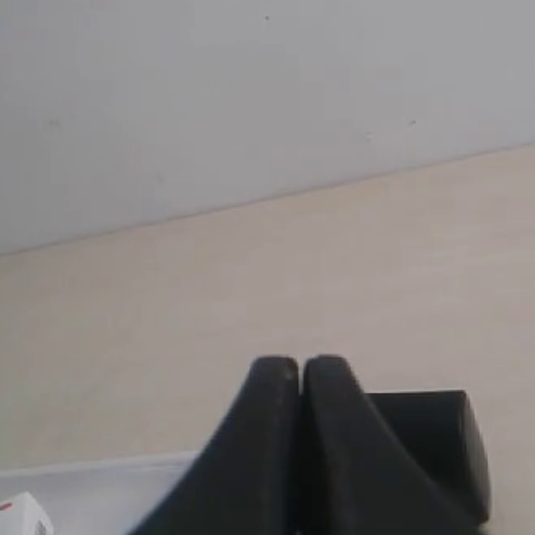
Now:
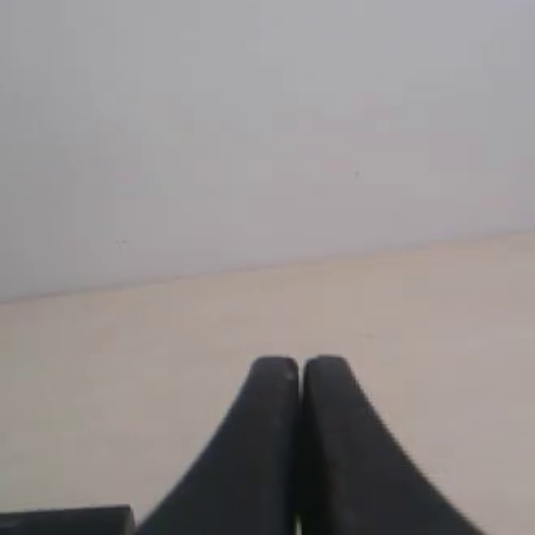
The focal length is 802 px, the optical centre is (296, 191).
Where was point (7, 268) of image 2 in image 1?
[303, 156]
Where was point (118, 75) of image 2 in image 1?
out of view
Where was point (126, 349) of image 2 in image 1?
[428, 229]
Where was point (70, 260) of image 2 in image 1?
[362, 143]
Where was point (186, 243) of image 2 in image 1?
[479, 116]
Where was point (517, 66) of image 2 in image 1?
out of view
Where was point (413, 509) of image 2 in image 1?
on the gripper
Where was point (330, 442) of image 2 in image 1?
on the gripper
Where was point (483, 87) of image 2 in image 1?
out of view
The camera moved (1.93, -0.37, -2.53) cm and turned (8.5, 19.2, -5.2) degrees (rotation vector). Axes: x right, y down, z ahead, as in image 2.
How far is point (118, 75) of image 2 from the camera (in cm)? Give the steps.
Same point in image 1: out of view, so can't triangulate
Depth by eye ≈ 59.9 cm
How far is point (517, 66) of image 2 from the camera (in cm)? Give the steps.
Same point in image 1: out of view, so can't triangulate
Depth by eye ≈ 62.0 cm
